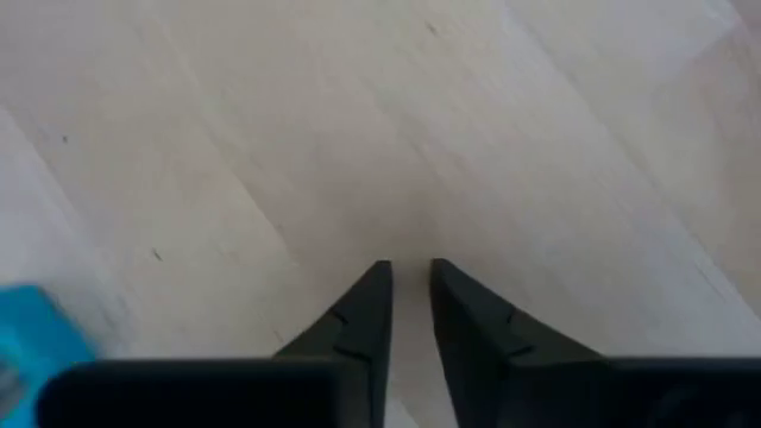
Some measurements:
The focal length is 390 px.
Input: how far r the fingers from the blue block @ x=43, y=345
[cm] Just the number.
Output: 10.4
